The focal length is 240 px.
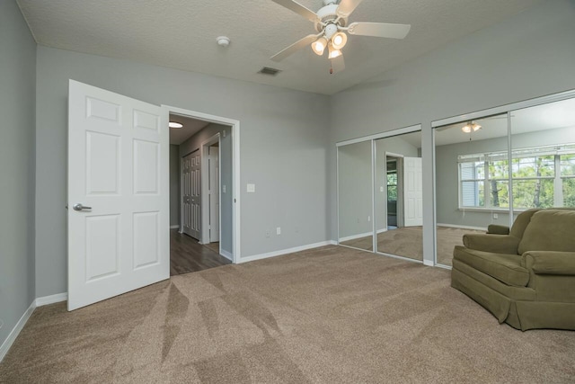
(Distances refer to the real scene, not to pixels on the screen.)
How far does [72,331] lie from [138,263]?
90 centimetres

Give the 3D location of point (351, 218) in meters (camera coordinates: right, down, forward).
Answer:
(1.23, 0.51, 4.66)

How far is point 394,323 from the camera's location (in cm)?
196

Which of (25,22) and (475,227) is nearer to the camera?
(25,22)

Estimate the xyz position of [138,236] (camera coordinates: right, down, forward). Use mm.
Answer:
(-1700, 514, 2797)

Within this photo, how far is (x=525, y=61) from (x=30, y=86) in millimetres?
4997

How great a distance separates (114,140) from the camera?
2.59 meters

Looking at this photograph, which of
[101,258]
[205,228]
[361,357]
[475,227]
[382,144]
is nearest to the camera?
[361,357]

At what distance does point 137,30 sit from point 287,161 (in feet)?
8.68

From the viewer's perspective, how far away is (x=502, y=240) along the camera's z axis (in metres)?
2.43

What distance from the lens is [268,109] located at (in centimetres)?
414

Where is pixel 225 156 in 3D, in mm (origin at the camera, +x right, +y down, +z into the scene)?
(-1088, -611, 4262)

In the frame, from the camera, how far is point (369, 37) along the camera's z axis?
9.37 ft

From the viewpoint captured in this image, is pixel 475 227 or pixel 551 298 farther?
pixel 475 227

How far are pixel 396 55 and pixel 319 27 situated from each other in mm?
1805

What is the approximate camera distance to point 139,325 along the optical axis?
2002mm

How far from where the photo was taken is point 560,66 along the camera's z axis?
2369 millimetres

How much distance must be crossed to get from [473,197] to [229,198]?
353cm

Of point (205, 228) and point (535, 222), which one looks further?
point (205, 228)

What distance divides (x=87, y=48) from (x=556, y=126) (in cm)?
505

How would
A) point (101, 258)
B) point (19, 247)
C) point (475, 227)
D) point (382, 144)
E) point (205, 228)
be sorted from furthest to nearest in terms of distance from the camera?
point (205, 228) → point (382, 144) → point (475, 227) → point (101, 258) → point (19, 247)

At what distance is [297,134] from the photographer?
450 cm

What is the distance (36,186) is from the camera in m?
2.49
